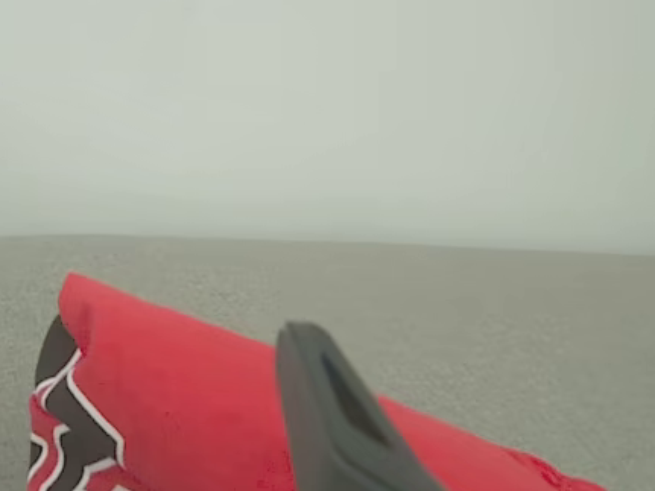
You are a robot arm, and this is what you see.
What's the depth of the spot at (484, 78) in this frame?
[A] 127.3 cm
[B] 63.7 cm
B
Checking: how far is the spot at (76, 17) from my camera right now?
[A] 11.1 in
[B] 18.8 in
B
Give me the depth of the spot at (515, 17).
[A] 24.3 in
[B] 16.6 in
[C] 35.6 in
A
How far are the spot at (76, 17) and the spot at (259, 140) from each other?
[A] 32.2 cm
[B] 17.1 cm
B
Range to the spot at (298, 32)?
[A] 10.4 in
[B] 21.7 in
B
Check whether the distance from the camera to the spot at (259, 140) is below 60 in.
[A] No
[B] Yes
B
